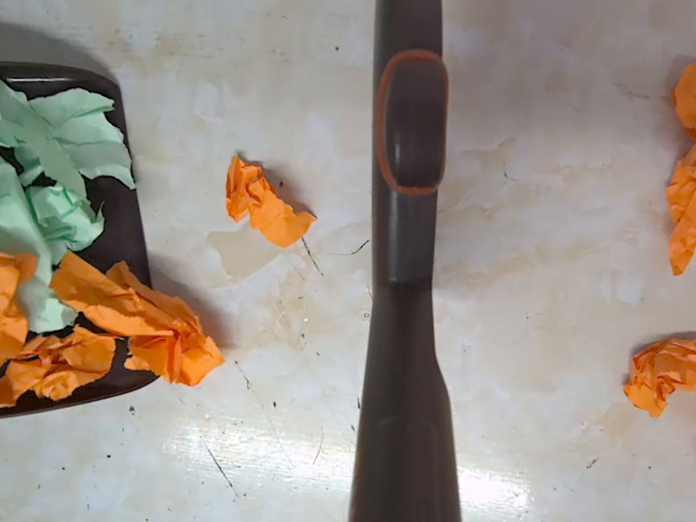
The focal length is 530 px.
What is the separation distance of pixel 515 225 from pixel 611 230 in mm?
51

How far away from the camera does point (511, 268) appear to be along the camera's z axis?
280mm

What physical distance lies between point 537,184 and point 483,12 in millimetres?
87

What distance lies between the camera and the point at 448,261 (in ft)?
0.940

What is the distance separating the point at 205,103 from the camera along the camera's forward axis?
30.9 cm

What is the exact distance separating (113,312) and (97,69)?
13.3 cm

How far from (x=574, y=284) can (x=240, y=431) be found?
208 millimetres

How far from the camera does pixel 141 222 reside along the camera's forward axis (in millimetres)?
318

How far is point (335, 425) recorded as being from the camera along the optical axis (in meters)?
0.301

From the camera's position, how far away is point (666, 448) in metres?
0.266

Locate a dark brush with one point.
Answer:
(405,214)

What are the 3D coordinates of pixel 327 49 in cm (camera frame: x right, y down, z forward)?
(-0.9, -10.4, 29.6)

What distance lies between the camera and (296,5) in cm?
29.8

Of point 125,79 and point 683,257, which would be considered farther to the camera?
point 125,79

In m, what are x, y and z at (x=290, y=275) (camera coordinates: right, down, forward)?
(-0.031, 0.009, 0.303)

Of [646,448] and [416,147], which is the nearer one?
[416,147]

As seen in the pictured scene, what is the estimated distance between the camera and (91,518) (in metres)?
0.333

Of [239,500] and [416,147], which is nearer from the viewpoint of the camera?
[416,147]
